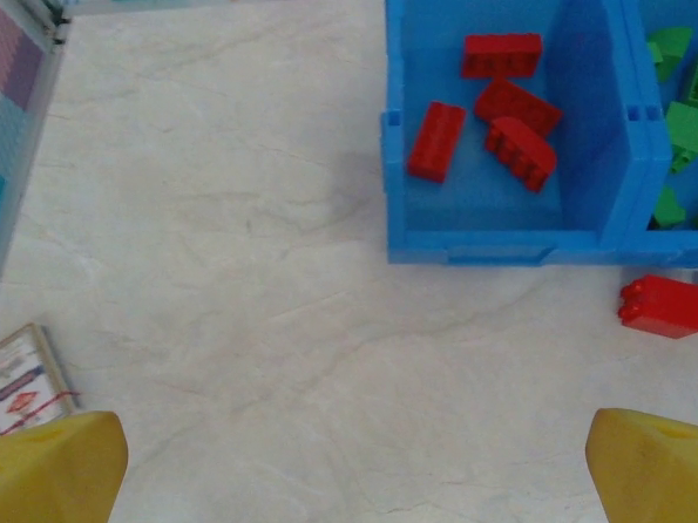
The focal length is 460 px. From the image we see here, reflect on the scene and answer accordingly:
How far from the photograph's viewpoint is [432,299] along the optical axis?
35.8 centimetres

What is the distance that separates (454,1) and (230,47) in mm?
223

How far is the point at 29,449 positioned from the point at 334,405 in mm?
279

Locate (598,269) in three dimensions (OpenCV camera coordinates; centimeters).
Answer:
(19.3, 0.6, 35.3)

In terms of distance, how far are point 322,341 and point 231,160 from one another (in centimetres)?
18.7

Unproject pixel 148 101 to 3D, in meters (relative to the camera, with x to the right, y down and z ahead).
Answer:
(-0.197, -0.158, 0.451)

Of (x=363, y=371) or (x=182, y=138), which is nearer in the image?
(x=363, y=371)

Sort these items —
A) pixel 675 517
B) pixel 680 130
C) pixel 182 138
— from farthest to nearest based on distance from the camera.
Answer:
pixel 182 138 > pixel 680 130 > pixel 675 517

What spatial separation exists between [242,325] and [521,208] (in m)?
0.244

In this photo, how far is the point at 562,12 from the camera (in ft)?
1.206

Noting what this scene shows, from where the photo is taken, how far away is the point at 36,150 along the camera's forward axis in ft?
1.467

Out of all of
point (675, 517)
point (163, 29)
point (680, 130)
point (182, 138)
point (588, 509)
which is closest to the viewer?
point (675, 517)

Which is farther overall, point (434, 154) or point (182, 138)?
point (182, 138)

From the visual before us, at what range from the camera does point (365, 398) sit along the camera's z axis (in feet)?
1.112

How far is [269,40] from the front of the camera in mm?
461

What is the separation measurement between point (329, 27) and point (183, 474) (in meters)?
0.422

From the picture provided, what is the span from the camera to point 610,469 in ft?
0.282

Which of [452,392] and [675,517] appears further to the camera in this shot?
[452,392]

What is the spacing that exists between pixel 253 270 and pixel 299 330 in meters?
0.064

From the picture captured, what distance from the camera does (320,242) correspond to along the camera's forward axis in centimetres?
38.3

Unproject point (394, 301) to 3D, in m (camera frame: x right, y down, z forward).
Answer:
(0.036, 0.032, 0.360)

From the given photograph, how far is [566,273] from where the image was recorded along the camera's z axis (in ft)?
1.162

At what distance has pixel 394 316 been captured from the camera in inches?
14.04
